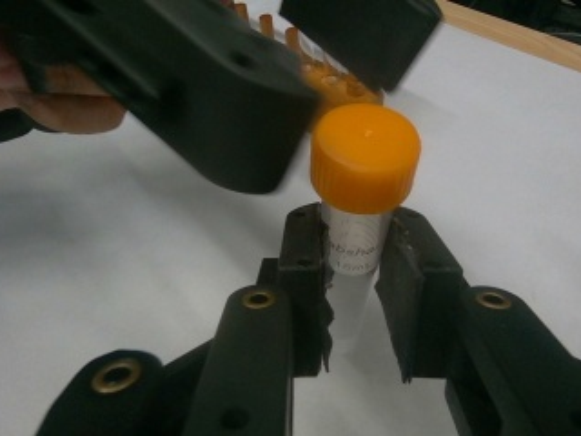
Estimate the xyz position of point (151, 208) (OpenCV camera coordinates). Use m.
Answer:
(-0.094, -0.007, 0.273)

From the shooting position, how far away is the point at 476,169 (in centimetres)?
27.5

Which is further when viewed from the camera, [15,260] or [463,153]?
[463,153]

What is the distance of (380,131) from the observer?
65 millimetres

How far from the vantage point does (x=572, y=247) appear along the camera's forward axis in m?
0.227

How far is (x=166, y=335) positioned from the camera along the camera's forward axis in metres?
0.212

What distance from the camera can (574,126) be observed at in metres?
0.298

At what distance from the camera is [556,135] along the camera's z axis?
0.960 ft

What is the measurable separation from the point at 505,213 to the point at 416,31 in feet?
0.634

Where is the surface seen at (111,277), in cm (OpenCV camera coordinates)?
(-10.5, 3.5, 23.9)

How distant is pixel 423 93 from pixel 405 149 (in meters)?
0.309

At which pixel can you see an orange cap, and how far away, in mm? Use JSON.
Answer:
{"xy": [365, 157], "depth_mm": 63}

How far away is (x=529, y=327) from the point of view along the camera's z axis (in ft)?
0.196

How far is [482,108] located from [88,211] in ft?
1.032

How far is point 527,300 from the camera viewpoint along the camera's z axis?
0.208 metres

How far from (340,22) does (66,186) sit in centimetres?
25.9

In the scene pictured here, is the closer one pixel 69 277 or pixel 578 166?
pixel 69 277

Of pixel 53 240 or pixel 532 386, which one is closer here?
pixel 532 386
